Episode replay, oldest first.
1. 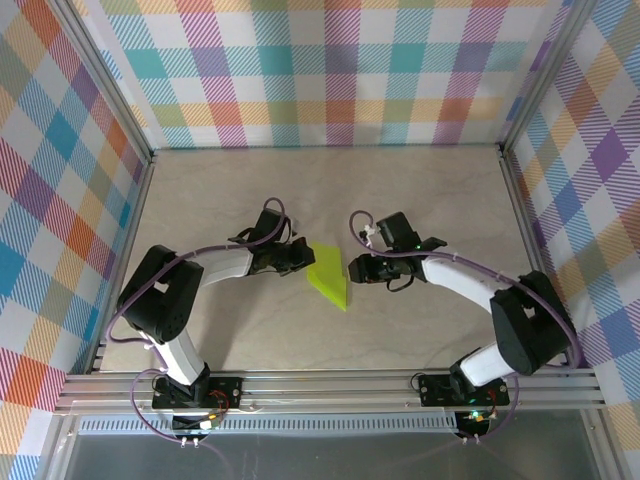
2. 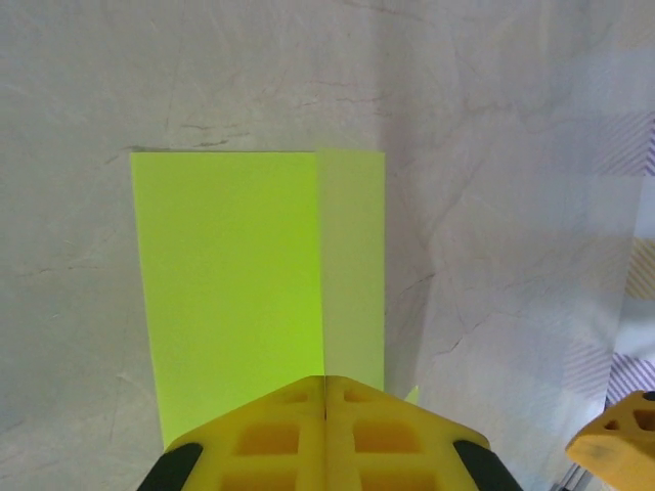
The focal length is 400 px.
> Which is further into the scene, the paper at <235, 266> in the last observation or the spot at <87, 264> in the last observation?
The paper at <235, 266> in the last observation.
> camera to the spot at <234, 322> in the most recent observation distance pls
11.9 cm.
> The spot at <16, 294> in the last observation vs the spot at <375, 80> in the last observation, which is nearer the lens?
The spot at <16, 294> in the last observation.
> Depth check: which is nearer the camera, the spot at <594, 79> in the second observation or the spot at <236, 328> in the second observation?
The spot at <236, 328> in the second observation.
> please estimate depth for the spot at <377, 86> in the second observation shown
14.8 cm.
